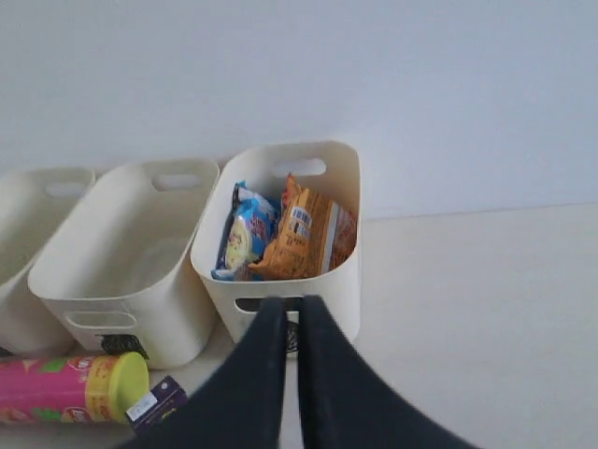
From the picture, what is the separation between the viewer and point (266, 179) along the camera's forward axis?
0.643m

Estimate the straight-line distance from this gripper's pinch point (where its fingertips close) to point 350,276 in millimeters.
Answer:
348

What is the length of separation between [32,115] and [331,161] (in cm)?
41.0

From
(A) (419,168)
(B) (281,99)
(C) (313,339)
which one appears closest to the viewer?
(C) (313,339)

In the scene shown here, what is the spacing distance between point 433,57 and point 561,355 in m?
0.347

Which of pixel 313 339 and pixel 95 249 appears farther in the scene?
pixel 95 249

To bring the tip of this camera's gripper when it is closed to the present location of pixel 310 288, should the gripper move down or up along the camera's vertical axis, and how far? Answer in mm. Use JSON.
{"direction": "down", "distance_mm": 48}

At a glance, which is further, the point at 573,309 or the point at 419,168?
the point at 419,168

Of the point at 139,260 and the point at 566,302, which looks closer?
the point at 566,302

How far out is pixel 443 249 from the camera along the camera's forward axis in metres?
0.628

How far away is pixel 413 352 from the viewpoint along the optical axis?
20.26 inches

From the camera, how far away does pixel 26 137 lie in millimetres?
657

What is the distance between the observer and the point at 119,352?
0.524m

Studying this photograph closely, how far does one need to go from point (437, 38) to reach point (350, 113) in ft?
0.429

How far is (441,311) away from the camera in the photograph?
0.550m

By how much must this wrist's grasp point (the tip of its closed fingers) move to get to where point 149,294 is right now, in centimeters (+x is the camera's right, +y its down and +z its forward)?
(-14.5, 5.6, 33.4)

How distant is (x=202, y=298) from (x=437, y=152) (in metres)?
0.350

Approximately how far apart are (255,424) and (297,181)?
588 mm

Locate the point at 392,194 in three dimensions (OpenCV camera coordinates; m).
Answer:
(0.136, -0.015, 0.656)

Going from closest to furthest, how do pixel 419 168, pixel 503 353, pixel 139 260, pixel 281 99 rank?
1. pixel 503 353
2. pixel 281 99
3. pixel 419 168
4. pixel 139 260

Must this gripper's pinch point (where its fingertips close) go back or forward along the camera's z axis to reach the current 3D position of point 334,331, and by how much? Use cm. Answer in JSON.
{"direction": "back", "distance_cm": 2.4}

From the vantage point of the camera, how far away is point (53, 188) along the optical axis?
0.706 meters

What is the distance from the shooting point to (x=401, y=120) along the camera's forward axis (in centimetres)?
57.9

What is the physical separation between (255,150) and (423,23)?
25.6 cm

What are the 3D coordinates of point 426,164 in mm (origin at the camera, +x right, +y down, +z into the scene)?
(173, -54, 619)

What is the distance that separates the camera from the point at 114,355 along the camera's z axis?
514 millimetres

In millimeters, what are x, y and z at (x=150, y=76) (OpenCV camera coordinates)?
(-182, -159, 574)
